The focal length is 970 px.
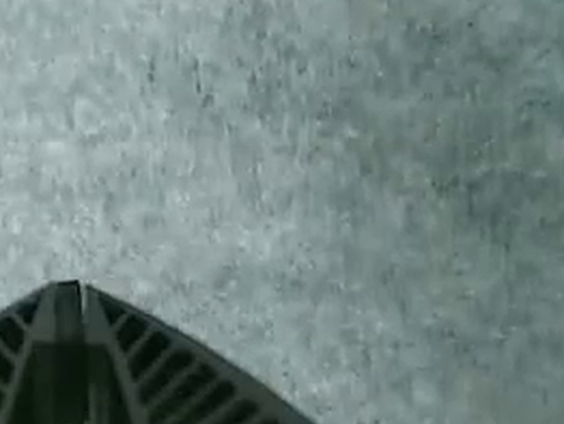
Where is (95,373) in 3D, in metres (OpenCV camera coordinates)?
(-0.023, 0.020, 0.121)

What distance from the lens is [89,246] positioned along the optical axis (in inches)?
11.13

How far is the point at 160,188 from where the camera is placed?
0.937ft

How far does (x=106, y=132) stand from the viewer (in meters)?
0.285

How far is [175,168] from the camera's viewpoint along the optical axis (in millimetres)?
286

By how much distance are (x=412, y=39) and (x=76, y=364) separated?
198 mm

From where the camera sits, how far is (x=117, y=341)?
0.122 m

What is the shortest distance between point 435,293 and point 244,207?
0.195 ft

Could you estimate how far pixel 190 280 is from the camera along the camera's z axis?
285 millimetres

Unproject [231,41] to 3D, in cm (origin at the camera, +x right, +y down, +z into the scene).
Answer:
(-1.5, -5.1, 29.1)

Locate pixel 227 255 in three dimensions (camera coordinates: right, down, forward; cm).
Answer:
(-1.6, 1.3, 28.6)

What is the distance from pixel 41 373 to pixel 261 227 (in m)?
0.172

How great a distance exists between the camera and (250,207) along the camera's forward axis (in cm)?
28.7

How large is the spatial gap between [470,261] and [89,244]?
0.110 m

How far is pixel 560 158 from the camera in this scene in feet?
0.969

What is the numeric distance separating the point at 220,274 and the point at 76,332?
6.43 inches

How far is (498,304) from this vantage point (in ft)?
0.955

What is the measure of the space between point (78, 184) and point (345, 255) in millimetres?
81
